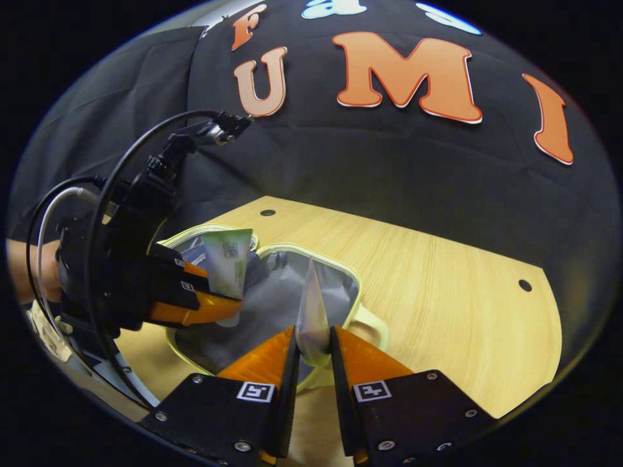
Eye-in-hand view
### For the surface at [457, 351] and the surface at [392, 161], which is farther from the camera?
surface at [392, 161]

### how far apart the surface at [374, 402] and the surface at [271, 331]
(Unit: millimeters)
232

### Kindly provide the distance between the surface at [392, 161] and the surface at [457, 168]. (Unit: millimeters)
180

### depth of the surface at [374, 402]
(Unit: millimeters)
54

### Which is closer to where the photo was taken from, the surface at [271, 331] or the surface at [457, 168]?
surface at [271, 331]

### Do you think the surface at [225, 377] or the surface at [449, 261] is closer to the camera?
surface at [225, 377]

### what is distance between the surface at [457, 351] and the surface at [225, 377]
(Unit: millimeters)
323

